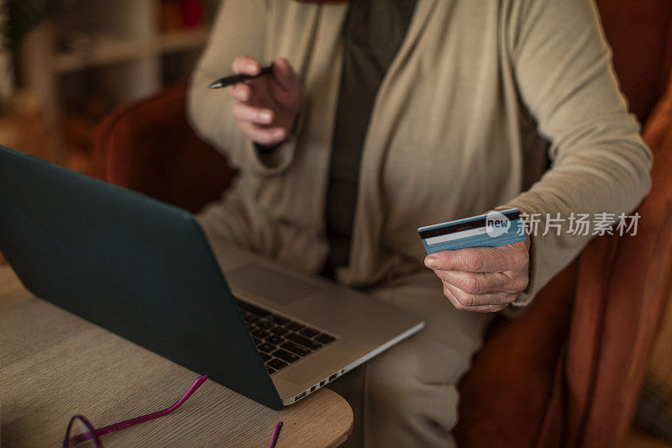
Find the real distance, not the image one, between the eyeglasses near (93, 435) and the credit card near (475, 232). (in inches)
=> around 12.8 inches
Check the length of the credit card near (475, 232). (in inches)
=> around 3.1 inches
